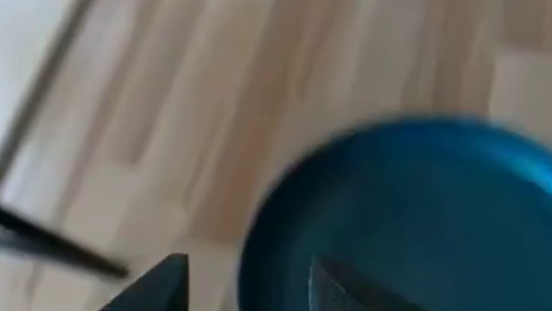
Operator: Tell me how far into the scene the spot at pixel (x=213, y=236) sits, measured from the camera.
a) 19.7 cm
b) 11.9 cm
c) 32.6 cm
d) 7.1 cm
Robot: c)
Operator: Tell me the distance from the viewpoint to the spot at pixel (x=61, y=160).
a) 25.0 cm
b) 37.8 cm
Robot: b)
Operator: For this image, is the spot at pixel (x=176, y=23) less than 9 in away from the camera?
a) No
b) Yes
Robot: a)
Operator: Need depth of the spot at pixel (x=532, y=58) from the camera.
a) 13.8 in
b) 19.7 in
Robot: a)
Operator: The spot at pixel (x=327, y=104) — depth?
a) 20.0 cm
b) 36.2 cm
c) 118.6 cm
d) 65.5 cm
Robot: b)
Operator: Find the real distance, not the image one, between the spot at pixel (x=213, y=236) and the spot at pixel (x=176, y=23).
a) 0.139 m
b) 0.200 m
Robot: b)
